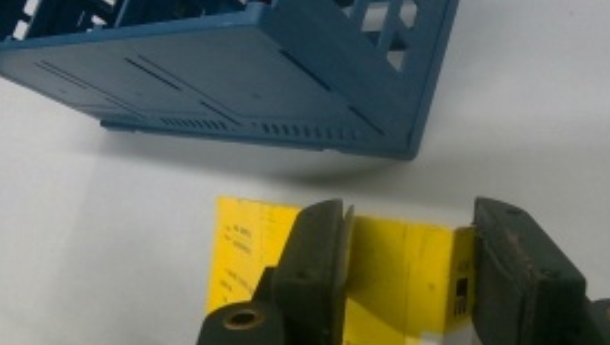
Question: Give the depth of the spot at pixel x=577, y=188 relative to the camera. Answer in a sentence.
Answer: The camera is separated from the spot at pixel x=577, y=188 by 6.0 in.

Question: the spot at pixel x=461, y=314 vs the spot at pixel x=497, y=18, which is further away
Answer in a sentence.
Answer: Of the spot at pixel x=461, y=314 and the spot at pixel x=497, y=18, the one farther from the camera is the spot at pixel x=497, y=18.

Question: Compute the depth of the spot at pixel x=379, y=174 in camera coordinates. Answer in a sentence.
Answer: Measured from the camera, the spot at pixel x=379, y=174 is 8.1 in away.

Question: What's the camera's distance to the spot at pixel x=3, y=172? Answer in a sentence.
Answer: From where the picture was taken, the spot at pixel x=3, y=172 is about 17.8 in away.

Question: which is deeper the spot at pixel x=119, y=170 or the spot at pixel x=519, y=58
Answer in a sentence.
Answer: Comparing how far the spot at pixel x=119, y=170 and the spot at pixel x=519, y=58 are from the camera, the farther is the spot at pixel x=119, y=170.

